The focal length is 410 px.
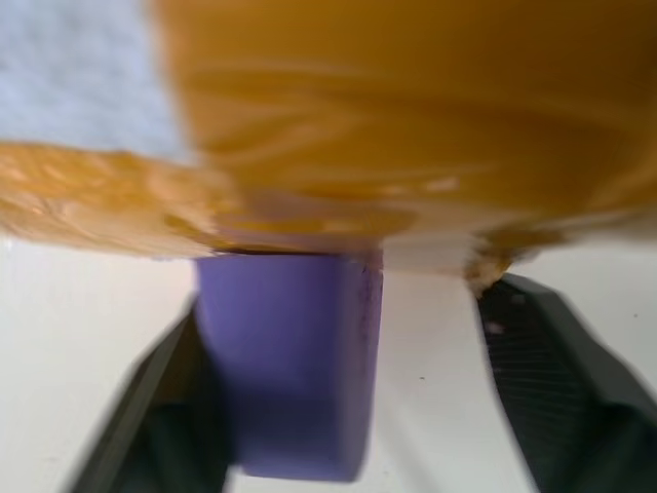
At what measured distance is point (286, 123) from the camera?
0.044 m

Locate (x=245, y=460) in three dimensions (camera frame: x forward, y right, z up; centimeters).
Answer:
(6.9, -1.4, -3.7)

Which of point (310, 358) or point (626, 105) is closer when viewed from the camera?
point (626, 105)

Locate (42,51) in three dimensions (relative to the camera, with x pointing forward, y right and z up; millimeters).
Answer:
(44, -32, 22)

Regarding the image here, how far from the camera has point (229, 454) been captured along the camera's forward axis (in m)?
0.070

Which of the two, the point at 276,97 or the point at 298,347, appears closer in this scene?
the point at 276,97

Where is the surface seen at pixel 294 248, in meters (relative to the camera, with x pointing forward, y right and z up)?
(0.061, -0.005, 0.000)

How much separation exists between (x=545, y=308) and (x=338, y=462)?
46mm

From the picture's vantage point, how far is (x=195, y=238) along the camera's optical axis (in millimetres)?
64

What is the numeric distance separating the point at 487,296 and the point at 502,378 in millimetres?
17

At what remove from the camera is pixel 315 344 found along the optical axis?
0.063 meters

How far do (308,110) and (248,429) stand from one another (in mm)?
52

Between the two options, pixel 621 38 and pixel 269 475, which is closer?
pixel 621 38

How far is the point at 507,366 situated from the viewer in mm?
80

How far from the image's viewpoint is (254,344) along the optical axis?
0.064 meters

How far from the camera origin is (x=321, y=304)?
6.0 centimetres

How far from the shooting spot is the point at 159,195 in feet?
0.181

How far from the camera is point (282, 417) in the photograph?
0.066 metres

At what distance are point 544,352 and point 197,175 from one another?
6.4cm

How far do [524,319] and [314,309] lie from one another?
0.042 meters
